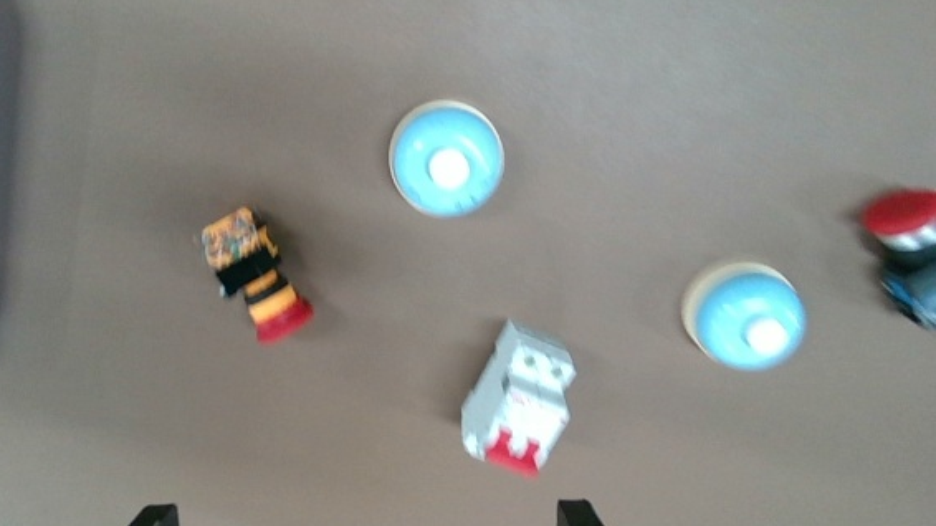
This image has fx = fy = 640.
Q: Test: the light blue bell seen at <444, 159> width greater than 6 in?
A: Nope.
Q: The light blue bell seen at <444, 159> is how far from the camera? Answer in inches.
A: 13.1
